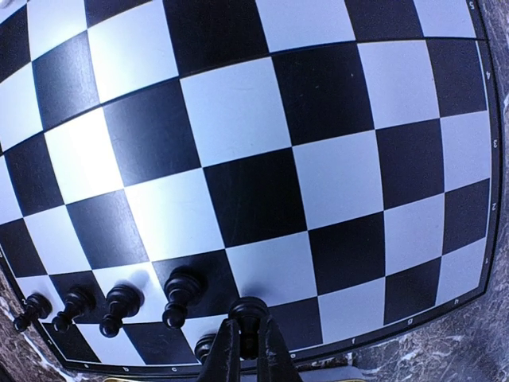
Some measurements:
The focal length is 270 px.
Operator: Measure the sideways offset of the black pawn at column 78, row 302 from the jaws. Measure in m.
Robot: left by 0.080 m
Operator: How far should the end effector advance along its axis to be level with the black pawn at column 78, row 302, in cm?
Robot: 0.9 cm
